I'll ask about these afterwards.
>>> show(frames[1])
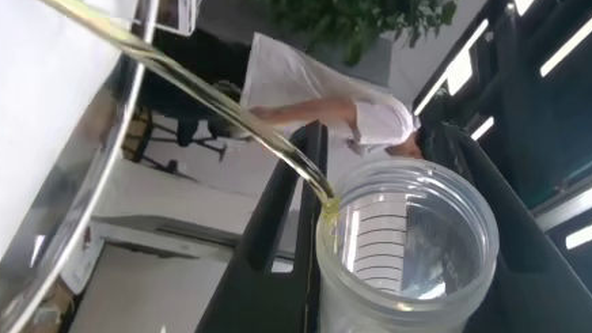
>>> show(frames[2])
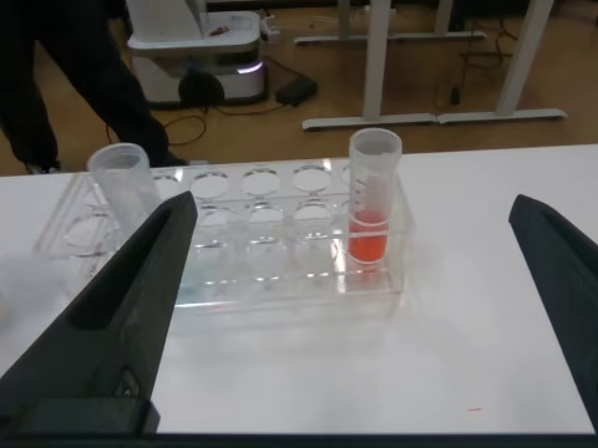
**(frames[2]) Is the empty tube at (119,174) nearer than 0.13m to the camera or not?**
No

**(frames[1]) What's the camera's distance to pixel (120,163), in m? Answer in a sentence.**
The distance between the lens and pixel (120,163) is 1.97m.

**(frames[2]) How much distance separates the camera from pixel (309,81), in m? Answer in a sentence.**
The distance between the lens and pixel (309,81) is 1.94m.

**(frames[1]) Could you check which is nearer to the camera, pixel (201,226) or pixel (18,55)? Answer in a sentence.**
From the camera's viewpoint, the closer of pixel (201,226) and pixel (18,55) is pixel (18,55).

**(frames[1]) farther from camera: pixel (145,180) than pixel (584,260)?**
No

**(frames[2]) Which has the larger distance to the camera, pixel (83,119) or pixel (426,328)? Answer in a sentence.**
When pixel (83,119) and pixel (426,328) are compared by camera distance, the farther is pixel (83,119).

